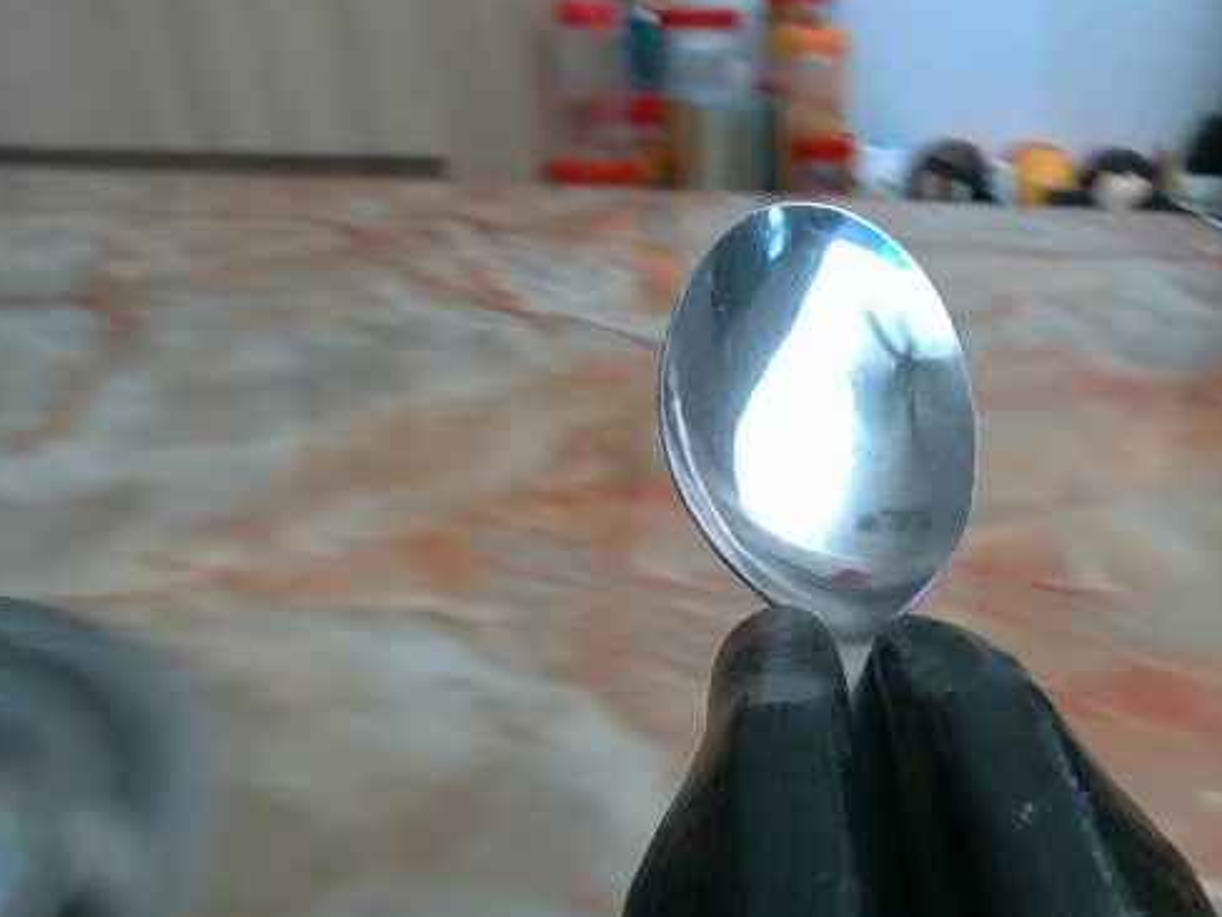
1. Would you mind estimating how wide the spoon located at <820, 447> is?
I'd estimate 4.6 cm.
